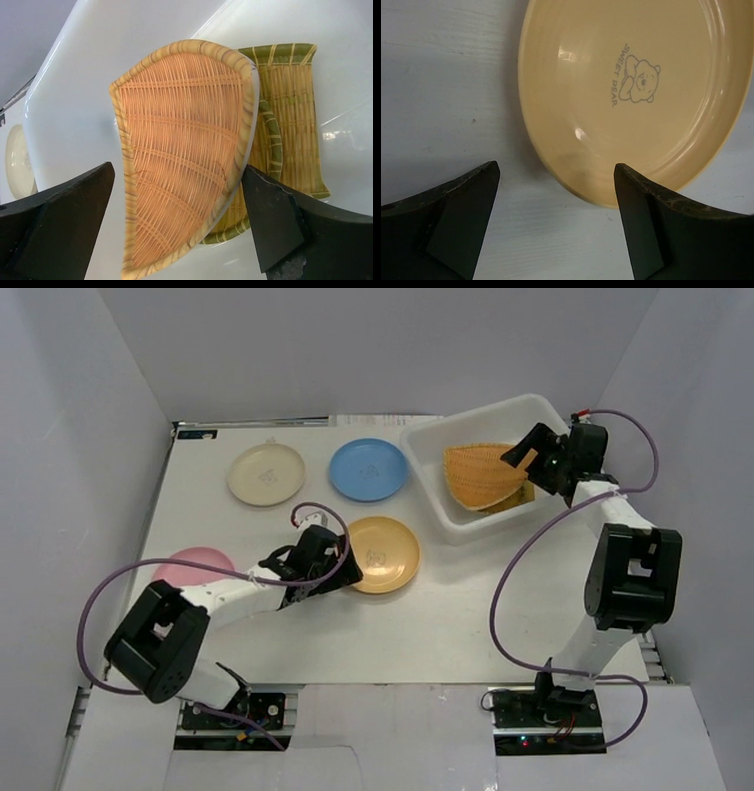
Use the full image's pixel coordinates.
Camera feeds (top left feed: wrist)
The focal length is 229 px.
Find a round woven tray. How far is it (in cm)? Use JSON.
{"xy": [271, 146], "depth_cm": 19.2}
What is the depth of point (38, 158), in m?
0.286
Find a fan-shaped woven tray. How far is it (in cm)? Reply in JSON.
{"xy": [186, 146], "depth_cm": 21.6}
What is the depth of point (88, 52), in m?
0.259
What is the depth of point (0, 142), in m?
0.726
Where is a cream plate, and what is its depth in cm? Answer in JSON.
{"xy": [18, 157], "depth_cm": 62.8}
